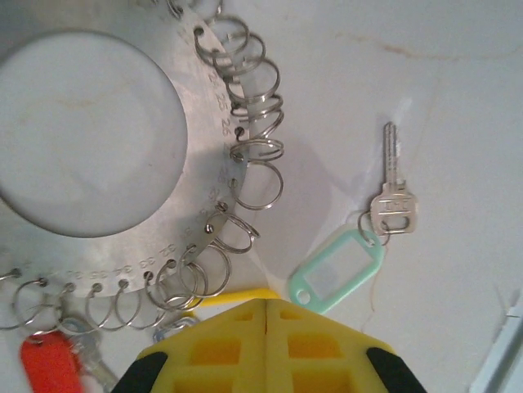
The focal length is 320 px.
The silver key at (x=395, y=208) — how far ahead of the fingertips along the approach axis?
Roughly 66 millimeters ahead of the tips.
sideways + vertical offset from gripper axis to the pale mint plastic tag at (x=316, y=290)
Go 24 millimeters to the right and 35 millimeters down.
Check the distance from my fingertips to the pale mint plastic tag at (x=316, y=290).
Looks like 65 millimeters.
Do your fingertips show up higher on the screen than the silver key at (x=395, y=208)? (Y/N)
N.
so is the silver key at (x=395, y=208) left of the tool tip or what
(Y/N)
N.
